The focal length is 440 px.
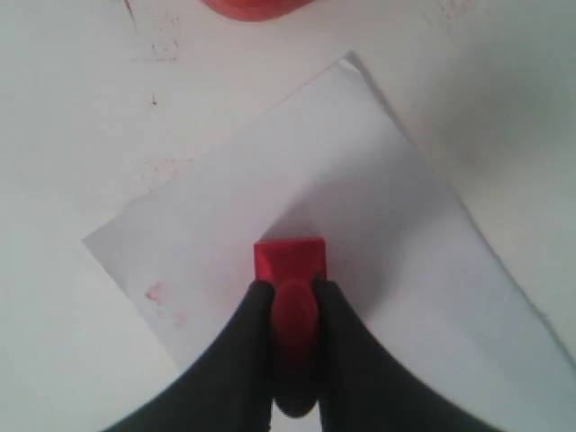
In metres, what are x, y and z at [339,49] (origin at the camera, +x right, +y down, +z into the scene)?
(0.018, -0.049, 0.151)

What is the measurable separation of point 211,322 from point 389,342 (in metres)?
0.059

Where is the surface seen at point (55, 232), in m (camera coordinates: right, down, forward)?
(-0.078, 0.012, 0.151)

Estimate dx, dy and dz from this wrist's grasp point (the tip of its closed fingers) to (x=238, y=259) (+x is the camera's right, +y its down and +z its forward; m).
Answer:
(-0.018, -0.010, 0.029)

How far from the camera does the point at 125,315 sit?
0.489ft

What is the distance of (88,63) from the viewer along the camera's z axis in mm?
153

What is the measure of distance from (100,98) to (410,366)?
13.7cm

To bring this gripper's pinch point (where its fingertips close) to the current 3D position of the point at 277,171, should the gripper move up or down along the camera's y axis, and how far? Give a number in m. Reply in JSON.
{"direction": "up", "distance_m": 0.040}

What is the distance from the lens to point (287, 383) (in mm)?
99

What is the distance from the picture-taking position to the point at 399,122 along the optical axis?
14.9 cm

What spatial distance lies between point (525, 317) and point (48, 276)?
6.23 inches

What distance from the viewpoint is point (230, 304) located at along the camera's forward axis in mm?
148

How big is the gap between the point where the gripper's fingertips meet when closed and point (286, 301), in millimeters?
21

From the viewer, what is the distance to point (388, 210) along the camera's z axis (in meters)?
0.148

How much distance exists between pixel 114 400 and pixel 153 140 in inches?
3.43

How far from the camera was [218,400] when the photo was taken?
6.6 centimetres

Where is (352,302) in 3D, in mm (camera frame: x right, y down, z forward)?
(22, 35, 147)

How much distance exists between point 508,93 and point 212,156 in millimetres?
101

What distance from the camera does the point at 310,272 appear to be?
0.398 feet

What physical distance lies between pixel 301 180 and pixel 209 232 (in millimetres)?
36

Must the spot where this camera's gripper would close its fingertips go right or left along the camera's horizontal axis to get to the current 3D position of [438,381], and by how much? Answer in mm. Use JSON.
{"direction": "right", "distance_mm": 48}

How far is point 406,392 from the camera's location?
6.9 cm
